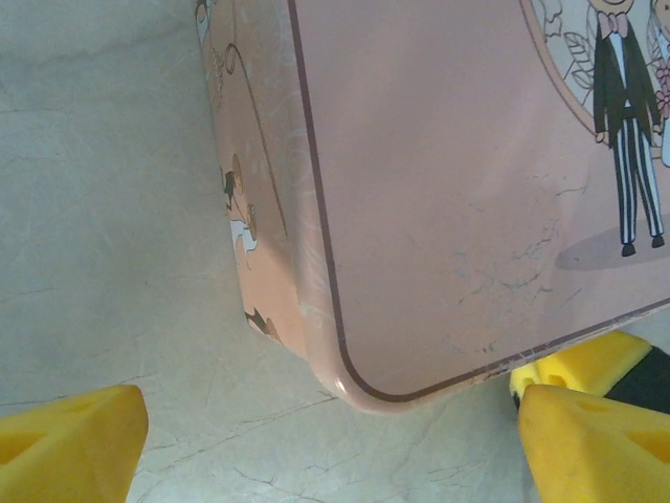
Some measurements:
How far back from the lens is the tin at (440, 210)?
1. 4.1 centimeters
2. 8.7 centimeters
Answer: 2
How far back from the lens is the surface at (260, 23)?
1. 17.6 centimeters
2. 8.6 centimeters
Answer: 2
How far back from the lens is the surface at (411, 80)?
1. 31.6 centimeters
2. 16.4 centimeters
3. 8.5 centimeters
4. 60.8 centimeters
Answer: 3
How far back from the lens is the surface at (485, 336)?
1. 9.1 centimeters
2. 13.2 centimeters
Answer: 1
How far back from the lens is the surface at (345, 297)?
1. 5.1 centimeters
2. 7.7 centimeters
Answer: 2
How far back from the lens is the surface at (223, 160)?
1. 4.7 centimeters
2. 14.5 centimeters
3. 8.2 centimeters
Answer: 2
